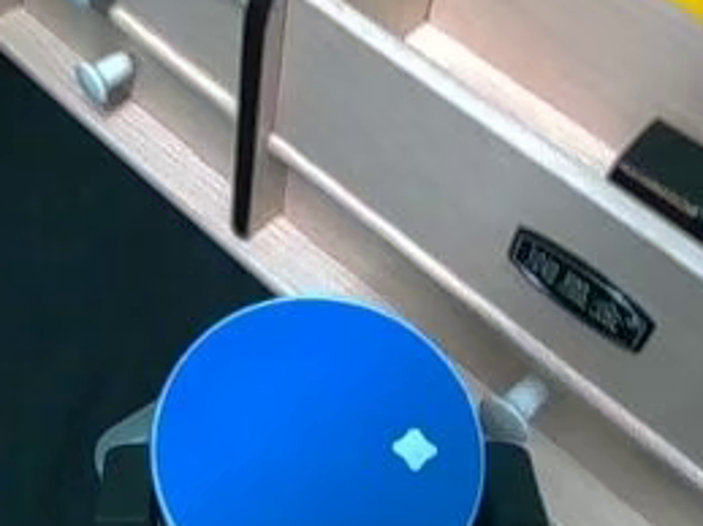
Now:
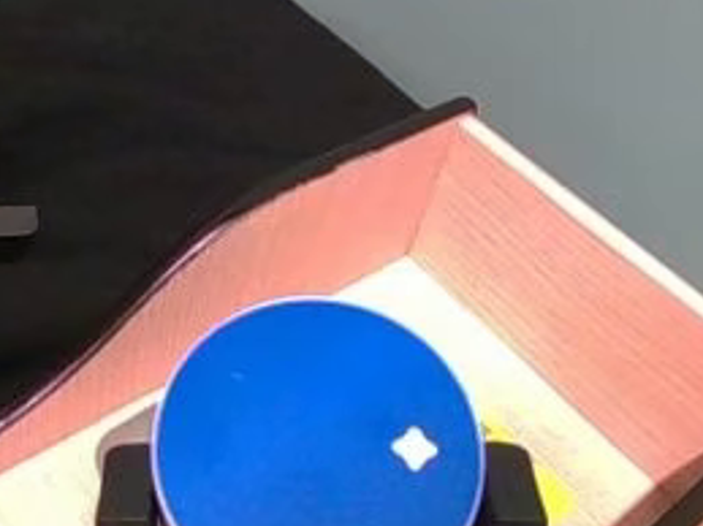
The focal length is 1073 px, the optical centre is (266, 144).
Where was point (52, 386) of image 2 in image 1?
out of view
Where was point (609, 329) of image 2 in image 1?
out of view
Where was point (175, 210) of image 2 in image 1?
out of view
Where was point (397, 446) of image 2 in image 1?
moved
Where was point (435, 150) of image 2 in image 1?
out of view
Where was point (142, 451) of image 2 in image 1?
on the gripper
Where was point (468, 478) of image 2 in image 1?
on the gripper
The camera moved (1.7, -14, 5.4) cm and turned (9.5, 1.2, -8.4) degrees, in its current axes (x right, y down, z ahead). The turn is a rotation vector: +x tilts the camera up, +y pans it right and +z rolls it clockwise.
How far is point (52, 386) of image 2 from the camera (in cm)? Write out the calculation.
Match in image 1: out of view, so can't triangulate
Depth ≈ 23.7 cm
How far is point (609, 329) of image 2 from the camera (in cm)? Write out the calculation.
Match in image 1: out of view, so can't triangulate
Depth ≈ 26.8 cm
